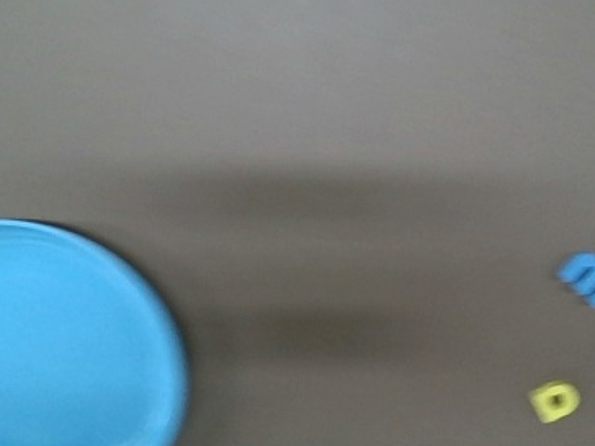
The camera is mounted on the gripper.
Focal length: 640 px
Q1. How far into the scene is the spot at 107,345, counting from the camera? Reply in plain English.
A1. Around 0.402 meters.

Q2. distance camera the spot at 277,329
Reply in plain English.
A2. 0.410 meters, roughly.

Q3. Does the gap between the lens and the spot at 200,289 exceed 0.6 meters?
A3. no

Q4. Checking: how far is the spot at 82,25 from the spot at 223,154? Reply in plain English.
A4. 0.108 meters or so.

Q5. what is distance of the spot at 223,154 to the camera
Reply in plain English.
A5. It's 0.386 meters away.

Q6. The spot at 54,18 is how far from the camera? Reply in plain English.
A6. It's 0.369 meters away.

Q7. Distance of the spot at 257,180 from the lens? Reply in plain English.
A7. About 0.389 meters.

